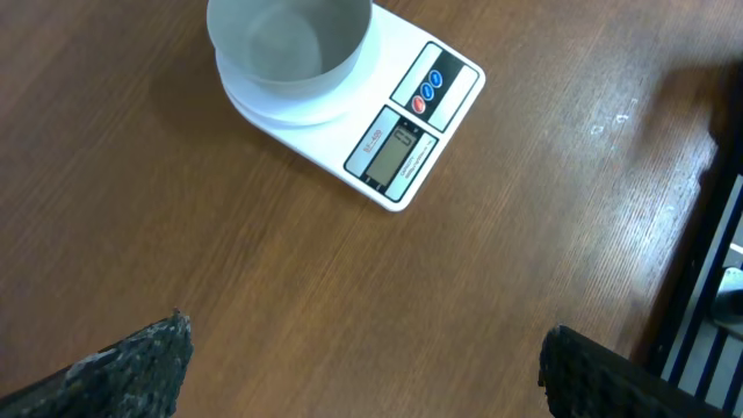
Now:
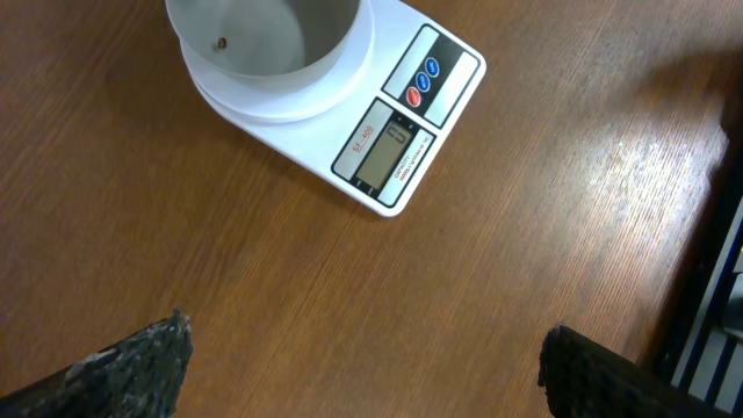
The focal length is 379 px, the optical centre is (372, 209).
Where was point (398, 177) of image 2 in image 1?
[404, 175]
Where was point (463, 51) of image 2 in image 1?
[464, 65]
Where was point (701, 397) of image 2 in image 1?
[692, 391]
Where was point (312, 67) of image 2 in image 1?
[328, 75]
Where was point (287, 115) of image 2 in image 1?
[305, 119]
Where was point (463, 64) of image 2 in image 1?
[464, 76]
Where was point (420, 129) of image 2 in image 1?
[424, 133]
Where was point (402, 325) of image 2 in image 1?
[406, 312]
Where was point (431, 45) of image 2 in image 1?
[435, 60]
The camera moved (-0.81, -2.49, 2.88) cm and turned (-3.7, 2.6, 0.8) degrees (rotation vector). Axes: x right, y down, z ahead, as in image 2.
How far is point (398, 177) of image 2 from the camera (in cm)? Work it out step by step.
Same point in image 1: (404, 175)
Lens distortion: small
With the camera's turn undone = (404, 175) rotated by (3.7, -2.6, -0.8) degrees = (386, 150)
Shift in y = 150 - 177 = -27 px
Pixels from centre = 150 - 209 = -59 px
Depth = (focal length * move down - pixels from centre * move ahead) / shift = (379 * (-2.49) - (-59) * 2.88) / (-27) = (-943.71 - (-169.92)) / (-27) = -773.79 / (-27) = 28.7 cm
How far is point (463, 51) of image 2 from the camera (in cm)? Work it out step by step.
Same point in image 1: (464, 65)
Lens distortion: small
With the camera's turn undone = (464, 65) rotated by (3.7, -2.6, -0.8) degrees = (446, 37)
Shift in x = 446 - 463 = -17 px
Pixels from centre = 446 - 372 = 74 px
Depth = (focal length * move right - pixels from centre * move ahead) / shift = (379 * (-0.81) - 74 * 2.88) / (-17) = (-306.99 - 213.12) / (-17) = -520.11 / (-17) = 30.6 cm
